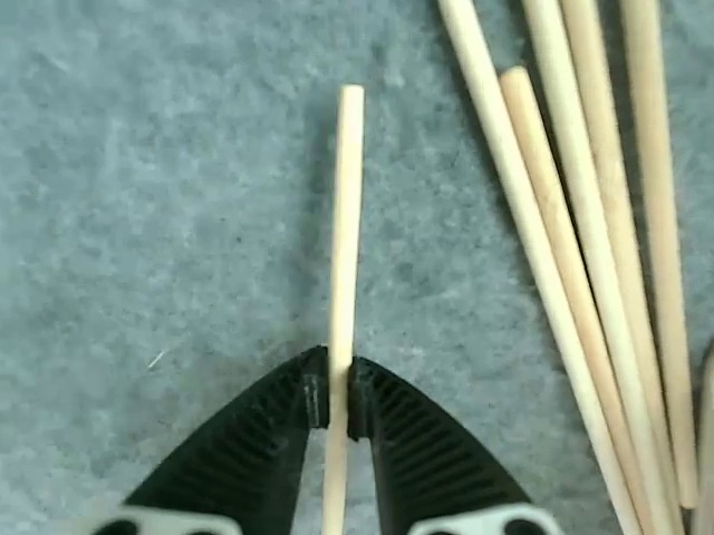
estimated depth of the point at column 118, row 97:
10.7 centimetres
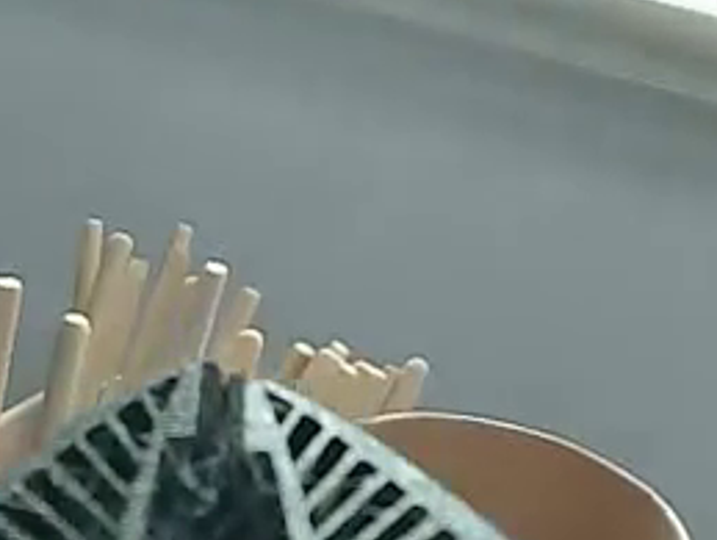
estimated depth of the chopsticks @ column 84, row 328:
27.1 centimetres
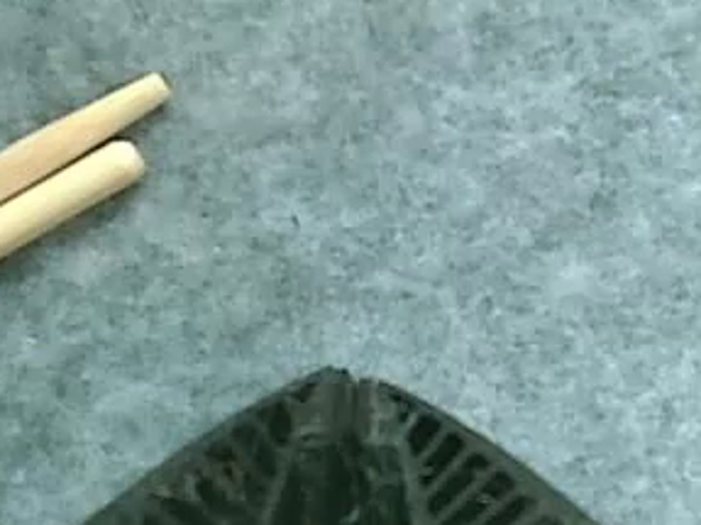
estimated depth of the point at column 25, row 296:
14.4 centimetres
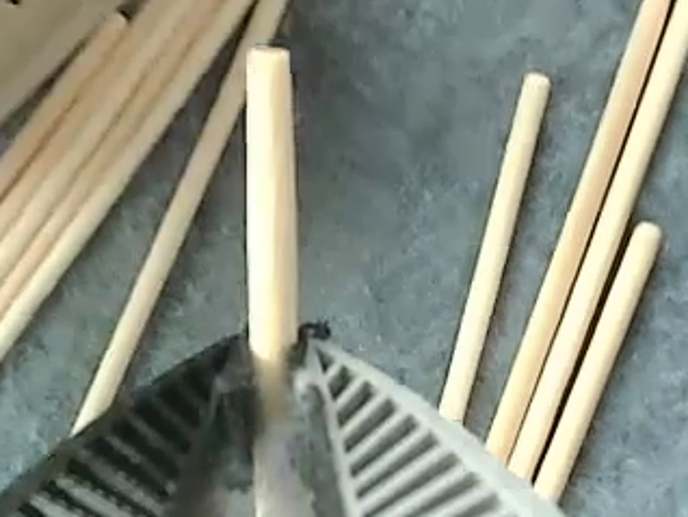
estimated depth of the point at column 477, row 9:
21.7 centimetres
